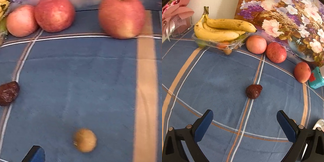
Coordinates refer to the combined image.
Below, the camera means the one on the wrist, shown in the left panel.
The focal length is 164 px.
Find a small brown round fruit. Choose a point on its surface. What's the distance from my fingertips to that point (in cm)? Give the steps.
Where the fingertips would meet: at (105, 147), depth: about 12.9 cm
Small brown round fruit: at (85, 139), depth: about 17.4 cm
Forward = object depth - fingertip depth = 17.4 - 12.9 = 4.5 cm
Right of the fingertips: about -2.1 cm
Down from the fingertips: about 0.4 cm
Straight-line distance = sqrt(forward^2 + right^2 + down^2) = sqrt(4.5^2 + (-2.1)^2 + 0.4^2) = 5.0 cm
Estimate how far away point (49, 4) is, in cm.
24.0
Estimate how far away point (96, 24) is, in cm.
27.5
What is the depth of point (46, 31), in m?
0.29
